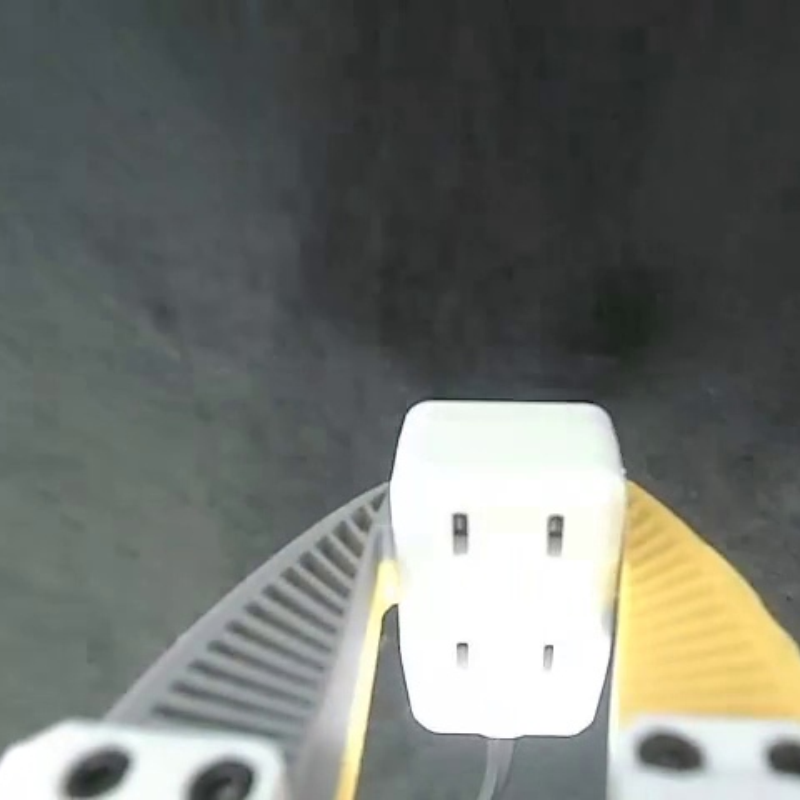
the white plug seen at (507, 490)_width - 3.3 cm
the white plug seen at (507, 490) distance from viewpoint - 10.7 cm
